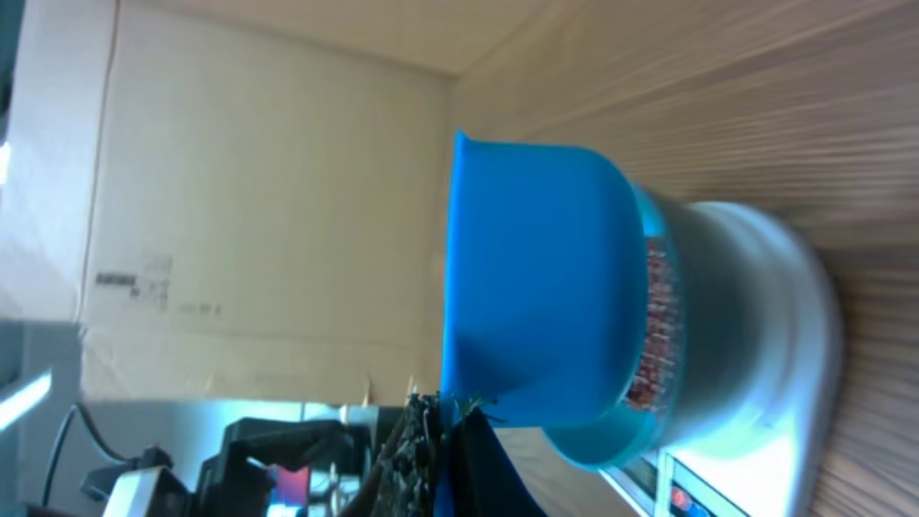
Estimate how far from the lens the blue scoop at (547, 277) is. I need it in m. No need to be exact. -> 0.11 metres
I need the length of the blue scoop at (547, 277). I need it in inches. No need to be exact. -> 3 inches
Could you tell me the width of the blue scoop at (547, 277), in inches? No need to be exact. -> 2 inches
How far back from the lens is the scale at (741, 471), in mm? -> 246 millimetres
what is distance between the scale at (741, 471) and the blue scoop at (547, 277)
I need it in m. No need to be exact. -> 0.22 metres
